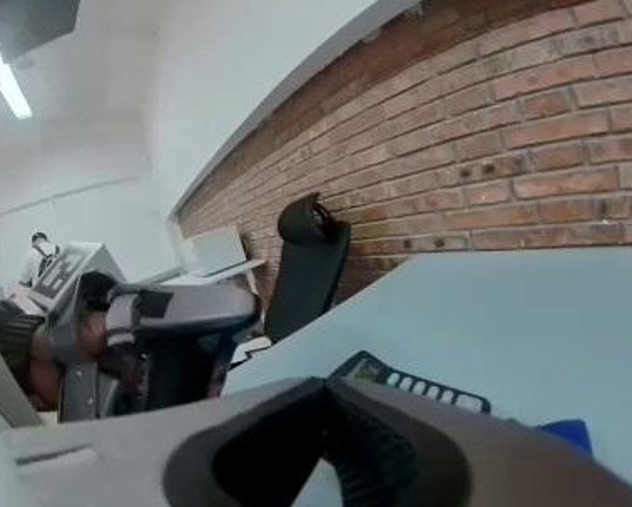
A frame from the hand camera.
the point at (x=201, y=176) camera distance - 1.73 m
which farther the point at (x=226, y=124) or the point at (x=174, y=122) - The point at (x=174, y=122)
the point at (x=552, y=286) depth value - 0.33 m
extra depth of the point at (x=126, y=255) over the point at (x=462, y=288) - 2.61 m
camera range to the point at (x=184, y=44) - 1.29 m
dist the point at (x=552, y=286) to the point at (x=226, y=124) - 1.37 m
